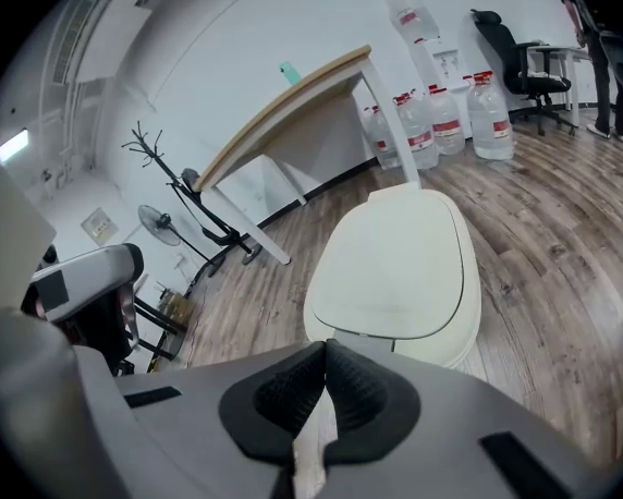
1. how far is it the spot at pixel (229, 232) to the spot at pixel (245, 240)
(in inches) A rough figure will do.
31in
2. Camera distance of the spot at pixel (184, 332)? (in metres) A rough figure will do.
1.71m
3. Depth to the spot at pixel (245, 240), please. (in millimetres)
2532mm
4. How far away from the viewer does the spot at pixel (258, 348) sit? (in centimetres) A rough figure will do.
86cm
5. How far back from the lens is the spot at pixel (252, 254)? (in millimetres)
1890mm
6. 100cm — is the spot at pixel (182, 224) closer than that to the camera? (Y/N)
N
